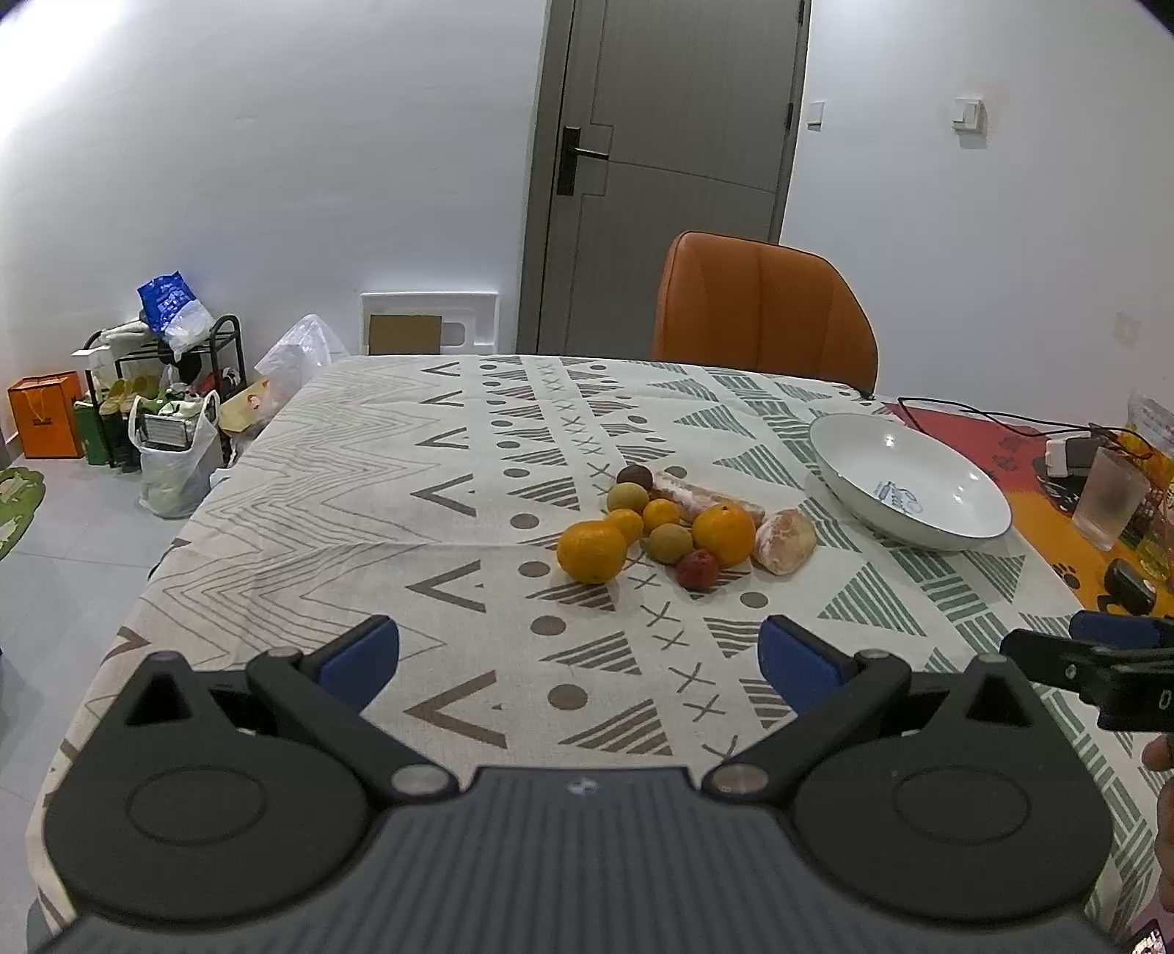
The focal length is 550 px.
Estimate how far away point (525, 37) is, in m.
1.257
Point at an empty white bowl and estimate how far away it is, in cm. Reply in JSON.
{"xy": [910, 481], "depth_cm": 46.0}
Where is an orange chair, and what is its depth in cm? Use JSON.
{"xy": [764, 312], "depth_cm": 92.5}
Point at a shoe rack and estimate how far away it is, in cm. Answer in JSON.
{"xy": [162, 382], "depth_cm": 144.1}
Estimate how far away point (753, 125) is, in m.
1.505
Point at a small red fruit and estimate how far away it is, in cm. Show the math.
Pixel: (695, 569)
Edges: (674, 571), (720, 571)
Apparent size = 720 − 674 = 46 px
Physical size ≈ 2.7 cm
Depth = focal length × physical size / apparent size = 550 × 2.7 / 46 = 32.3 cm
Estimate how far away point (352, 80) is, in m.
1.232
